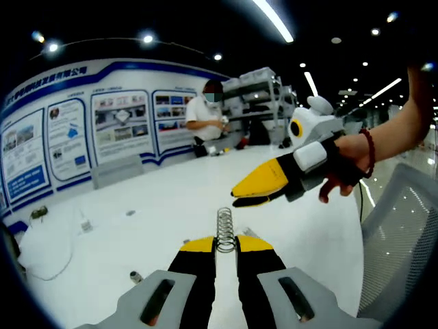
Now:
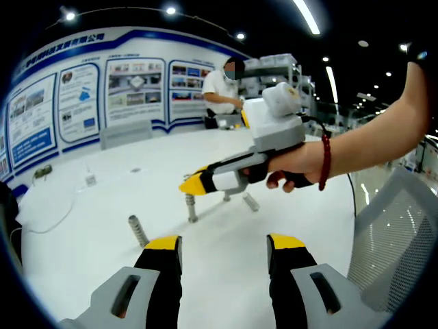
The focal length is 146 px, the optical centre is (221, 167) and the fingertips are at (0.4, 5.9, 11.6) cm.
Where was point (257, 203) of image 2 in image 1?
[256, 234]
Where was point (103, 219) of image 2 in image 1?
[105, 269]
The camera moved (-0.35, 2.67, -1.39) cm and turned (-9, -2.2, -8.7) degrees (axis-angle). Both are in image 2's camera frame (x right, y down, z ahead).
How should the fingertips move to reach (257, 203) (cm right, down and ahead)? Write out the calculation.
In image 1: (256, 234)
Lens distortion: too large to triangulate
Estimated depth ≈ 29.4 cm
Right of the camera ≈ 7.5 cm
Down from the camera ≈ 7.4 cm
From the fingertips = (right, down, depth) - fingertips = (7.5, 7.4, 29.4) - (0.4, 5.9, 11.6) = (7.1, 1.5, 17.8) cm
Between the fingers? no
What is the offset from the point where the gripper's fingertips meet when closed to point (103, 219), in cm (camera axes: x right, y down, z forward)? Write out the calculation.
In image 1: (105, 269)
Lens distortion: too large to triangulate
Estimated depth ≈ 20.9 cm
Right of the camera ≈ -24.1 cm
Down from the camera ≈ 10.5 cm
From the fingertips = (right, down, depth) - fingertips = (-24.1, 10.5, 20.9) - (0.4, 5.9, 11.6) = (-24.5, 4.6, 9.3) cm
Between the fingers? no
